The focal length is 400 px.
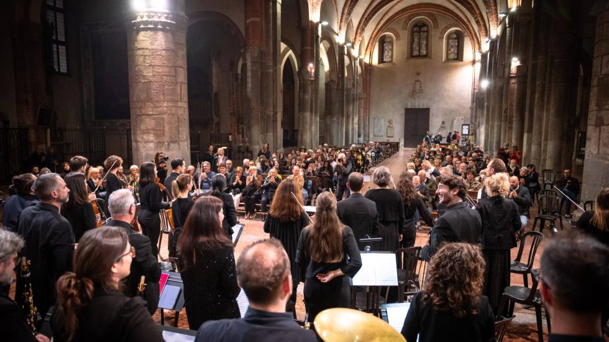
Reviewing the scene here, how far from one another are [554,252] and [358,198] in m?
2.88

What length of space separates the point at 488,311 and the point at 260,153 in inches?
525

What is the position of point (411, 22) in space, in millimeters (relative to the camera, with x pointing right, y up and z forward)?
(10282, 14305, 38812)

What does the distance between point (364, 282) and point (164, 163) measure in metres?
6.26

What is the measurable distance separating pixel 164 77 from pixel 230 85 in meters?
15.1

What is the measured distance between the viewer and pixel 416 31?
39.0m

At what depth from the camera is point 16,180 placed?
4.47 m

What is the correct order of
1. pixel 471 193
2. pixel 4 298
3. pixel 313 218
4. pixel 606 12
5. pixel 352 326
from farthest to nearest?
pixel 471 193
pixel 606 12
pixel 313 218
pixel 4 298
pixel 352 326

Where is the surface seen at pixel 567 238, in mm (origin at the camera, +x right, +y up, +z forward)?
(970, -250, 1495)

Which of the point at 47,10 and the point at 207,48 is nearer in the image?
the point at 47,10

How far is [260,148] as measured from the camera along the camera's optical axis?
16297 millimetres

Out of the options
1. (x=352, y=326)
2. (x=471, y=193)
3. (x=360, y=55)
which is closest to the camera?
(x=352, y=326)

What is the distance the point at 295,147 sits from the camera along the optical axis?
1199 inches

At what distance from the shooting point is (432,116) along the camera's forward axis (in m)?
38.5

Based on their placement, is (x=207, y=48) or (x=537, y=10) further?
(x=207, y=48)

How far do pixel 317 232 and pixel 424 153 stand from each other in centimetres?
1684

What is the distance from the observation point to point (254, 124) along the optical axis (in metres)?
16.0

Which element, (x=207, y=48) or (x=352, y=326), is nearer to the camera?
(x=352, y=326)

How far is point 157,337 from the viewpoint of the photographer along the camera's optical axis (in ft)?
6.07

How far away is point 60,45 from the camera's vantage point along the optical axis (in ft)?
55.6

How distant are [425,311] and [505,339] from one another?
2494 mm

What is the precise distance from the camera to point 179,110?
8727mm

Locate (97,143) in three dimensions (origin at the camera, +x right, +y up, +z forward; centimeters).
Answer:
(-861, 116, 1681)
